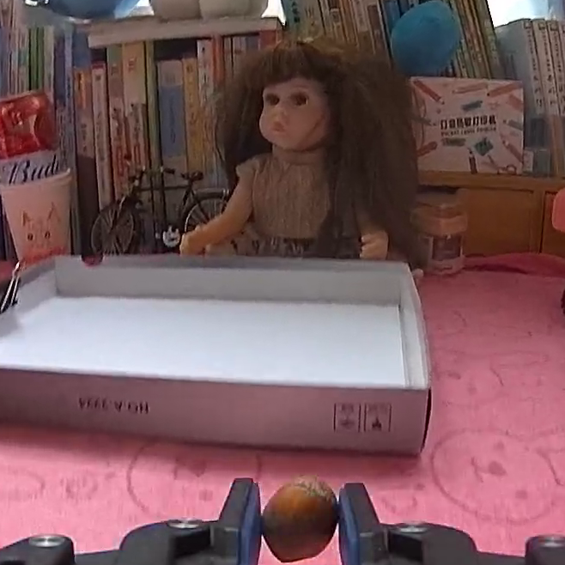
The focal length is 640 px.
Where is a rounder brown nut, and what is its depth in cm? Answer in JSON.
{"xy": [301, 517], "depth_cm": 12.1}
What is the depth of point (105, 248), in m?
0.66
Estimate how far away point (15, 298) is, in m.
0.46
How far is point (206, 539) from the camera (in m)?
0.10
